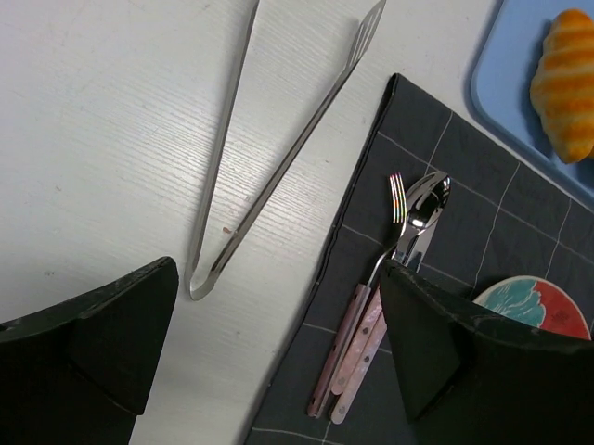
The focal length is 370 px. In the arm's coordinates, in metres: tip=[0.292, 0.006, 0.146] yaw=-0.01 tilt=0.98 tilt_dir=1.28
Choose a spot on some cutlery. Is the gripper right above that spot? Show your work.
Cutlery: pixel (368, 27)
Where the gripper would land: (216, 255)
Error right in the image: about 0.126 m
Error up in the image: about 0.197 m
Image right, in the arm's axes = (cos(yaw), sin(yaw)) = (cos(-0.01), sin(-0.01)) = (1.000, -0.010)
Image up, in the arm's axes = (-sin(yaw), cos(yaw)) = (0.010, 1.000)
Move = error right * image right + error up * image up = 0.126 * (1.000, -0.010) + 0.197 * (0.010, 1.000) = (0.128, 0.196) m
New position = tip + move = (0.292, 0.006) + (0.128, 0.196) = (0.420, 0.202) m
Length of the move = sqrt(0.128^2 + 0.196^2) = 0.234 m
Lined up (within 0.02 m)? 0.234 >= 0.02, so no
